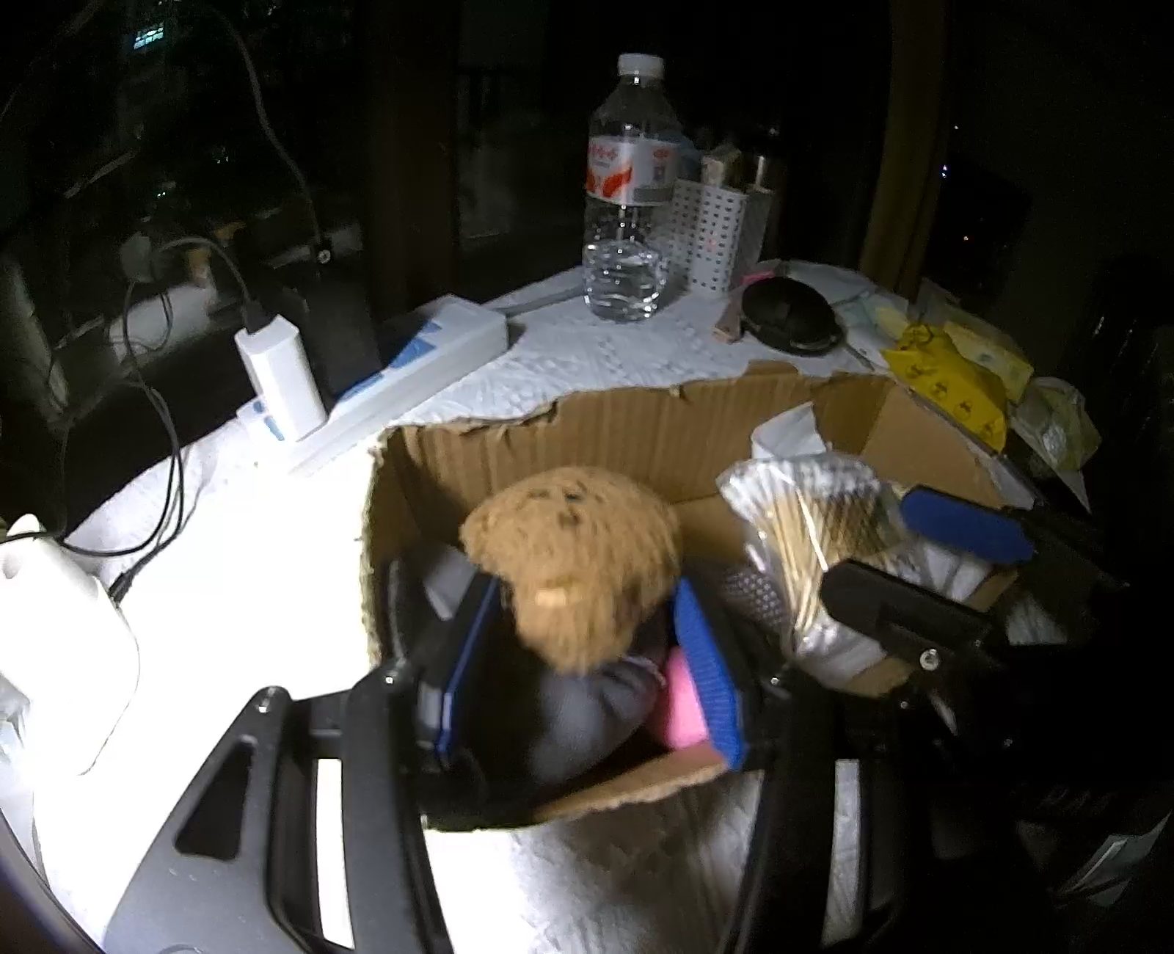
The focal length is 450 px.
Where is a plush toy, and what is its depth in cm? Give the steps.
Location: (585, 544)
Edge pixels: (513, 604), (668, 506)
Size in the image = √((668 - 513)² + (604 - 506)²) = 183 px
Actual size ≈ 4.7 cm
Depth = focal length · actual size / size in the image = 450 · 4.7 / 183 = 11.6 cm
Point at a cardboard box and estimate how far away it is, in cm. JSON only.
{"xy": [674, 439], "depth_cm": 18.8}
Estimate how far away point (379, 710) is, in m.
0.063
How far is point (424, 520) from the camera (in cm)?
17.2
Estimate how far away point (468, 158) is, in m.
0.309
